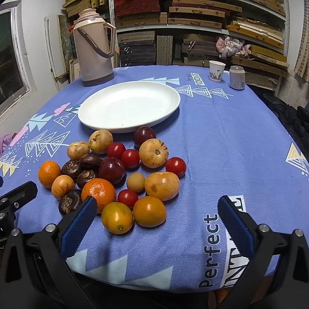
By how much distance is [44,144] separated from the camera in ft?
0.960

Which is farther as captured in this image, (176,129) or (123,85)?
(123,85)

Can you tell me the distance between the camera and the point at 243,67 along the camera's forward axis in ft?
3.499

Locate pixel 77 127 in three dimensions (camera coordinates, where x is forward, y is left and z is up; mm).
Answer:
(329, 196, 68)

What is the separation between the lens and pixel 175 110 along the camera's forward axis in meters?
0.290

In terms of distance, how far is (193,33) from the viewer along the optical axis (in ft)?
3.438

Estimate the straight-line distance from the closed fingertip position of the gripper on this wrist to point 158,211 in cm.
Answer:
3.5

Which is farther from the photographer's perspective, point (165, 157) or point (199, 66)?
point (199, 66)

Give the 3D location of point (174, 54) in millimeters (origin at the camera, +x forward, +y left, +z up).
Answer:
(1336, -209, 1103)

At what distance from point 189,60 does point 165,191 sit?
4.927ft

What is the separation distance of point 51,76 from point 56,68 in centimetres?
12.6

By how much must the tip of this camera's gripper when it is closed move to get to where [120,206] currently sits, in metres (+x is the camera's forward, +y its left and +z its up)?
(0.023, 0.040, -0.020)

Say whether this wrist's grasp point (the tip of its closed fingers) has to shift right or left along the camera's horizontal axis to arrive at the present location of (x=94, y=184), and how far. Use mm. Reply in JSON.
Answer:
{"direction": "left", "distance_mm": 79}

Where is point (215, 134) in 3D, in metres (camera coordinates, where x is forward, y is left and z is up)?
(0.283, -0.126, 0.042)

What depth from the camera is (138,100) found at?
15.30 inches

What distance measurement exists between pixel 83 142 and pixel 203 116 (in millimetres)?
271

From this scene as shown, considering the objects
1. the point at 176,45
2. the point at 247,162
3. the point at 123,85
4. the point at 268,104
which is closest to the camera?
the point at 247,162

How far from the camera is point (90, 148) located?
0.242 metres

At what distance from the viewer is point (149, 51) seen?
1.245 metres

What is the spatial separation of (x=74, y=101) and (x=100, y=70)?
19.2 cm

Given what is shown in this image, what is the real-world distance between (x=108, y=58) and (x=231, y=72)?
0.514 metres

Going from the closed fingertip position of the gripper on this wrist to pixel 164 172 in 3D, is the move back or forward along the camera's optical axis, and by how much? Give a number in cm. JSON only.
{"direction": "forward", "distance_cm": 5.7}

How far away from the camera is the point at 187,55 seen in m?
1.202

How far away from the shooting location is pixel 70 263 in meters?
0.123

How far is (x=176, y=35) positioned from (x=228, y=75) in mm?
963

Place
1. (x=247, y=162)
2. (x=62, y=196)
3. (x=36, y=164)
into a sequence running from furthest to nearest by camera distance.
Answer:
(x=36, y=164) > (x=247, y=162) > (x=62, y=196)

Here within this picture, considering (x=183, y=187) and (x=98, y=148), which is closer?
(x=183, y=187)
